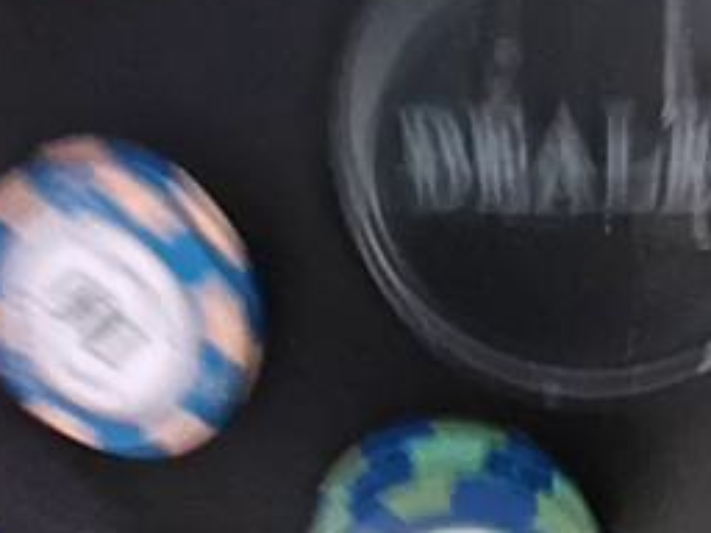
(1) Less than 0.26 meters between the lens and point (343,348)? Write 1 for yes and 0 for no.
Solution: 1
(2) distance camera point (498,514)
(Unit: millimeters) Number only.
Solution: 120
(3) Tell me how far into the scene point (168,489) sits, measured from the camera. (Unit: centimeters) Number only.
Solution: 14.5
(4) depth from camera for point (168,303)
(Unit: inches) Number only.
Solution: 5.0
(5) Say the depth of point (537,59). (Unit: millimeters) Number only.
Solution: 112
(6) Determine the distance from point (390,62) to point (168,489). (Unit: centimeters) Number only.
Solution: 7.5
